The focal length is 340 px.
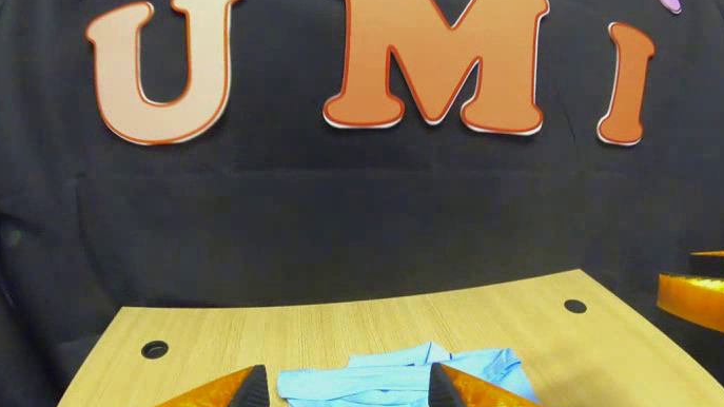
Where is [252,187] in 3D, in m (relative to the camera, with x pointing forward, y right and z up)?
(0.528, -0.178, 0.032)

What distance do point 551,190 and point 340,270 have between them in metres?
0.456

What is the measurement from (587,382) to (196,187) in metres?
0.753

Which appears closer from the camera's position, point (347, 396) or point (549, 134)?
point (347, 396)

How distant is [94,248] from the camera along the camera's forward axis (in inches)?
20.77

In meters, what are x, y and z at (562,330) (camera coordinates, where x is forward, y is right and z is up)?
(0.537, 0.400, -0.273)

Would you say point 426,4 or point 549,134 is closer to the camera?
point 426,4

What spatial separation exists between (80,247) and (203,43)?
20.58 inches

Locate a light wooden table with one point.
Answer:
[623, 369]

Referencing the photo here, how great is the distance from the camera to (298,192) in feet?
1.779

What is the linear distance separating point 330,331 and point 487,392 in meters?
0.519

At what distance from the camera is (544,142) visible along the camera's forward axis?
1.774ft

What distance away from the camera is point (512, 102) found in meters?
0.501

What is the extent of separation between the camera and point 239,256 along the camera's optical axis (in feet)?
1.915

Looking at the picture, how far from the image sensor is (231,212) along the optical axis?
0.542 meters

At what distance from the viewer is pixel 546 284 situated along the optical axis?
0.712m

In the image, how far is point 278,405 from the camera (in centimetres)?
39.2
